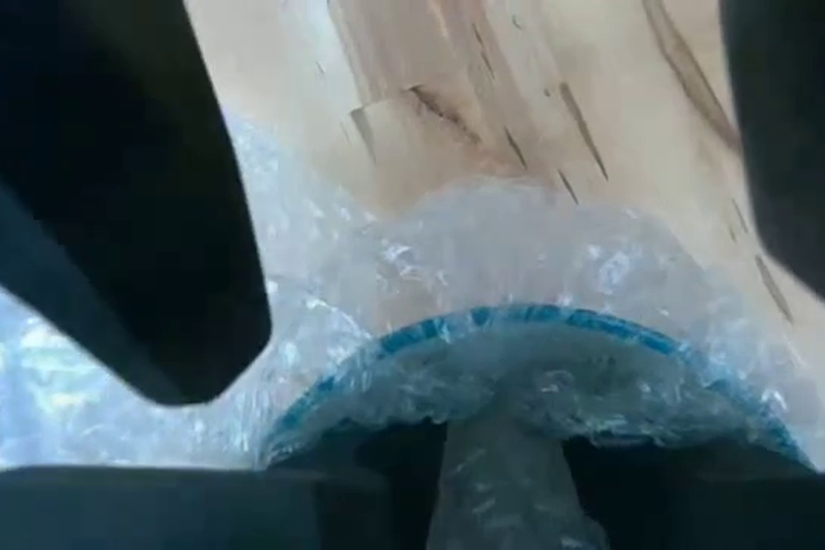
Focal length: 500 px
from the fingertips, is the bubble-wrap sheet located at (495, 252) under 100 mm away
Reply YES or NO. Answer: YES.
